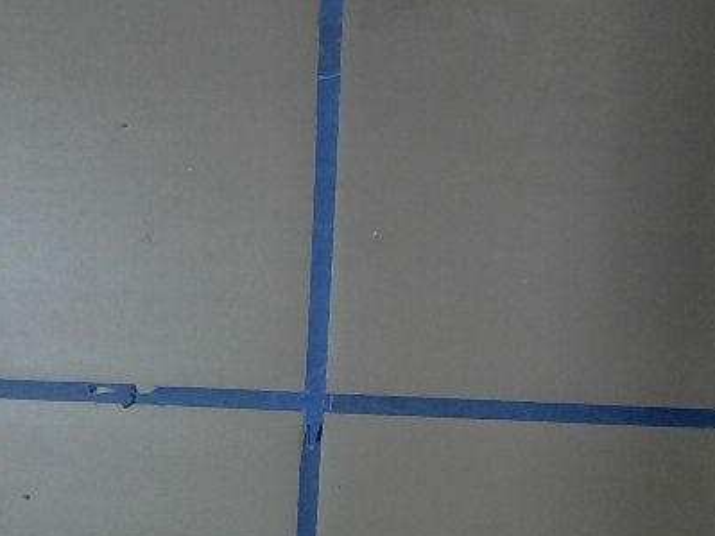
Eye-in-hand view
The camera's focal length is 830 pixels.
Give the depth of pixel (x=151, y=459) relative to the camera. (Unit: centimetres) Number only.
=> 41.3
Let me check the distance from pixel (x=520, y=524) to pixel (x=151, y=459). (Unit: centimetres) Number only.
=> 19.2
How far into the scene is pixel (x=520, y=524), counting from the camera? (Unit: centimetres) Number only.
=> 42.2
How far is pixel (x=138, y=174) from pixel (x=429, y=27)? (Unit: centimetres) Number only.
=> 14.8
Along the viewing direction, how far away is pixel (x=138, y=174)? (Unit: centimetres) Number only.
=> 38.9
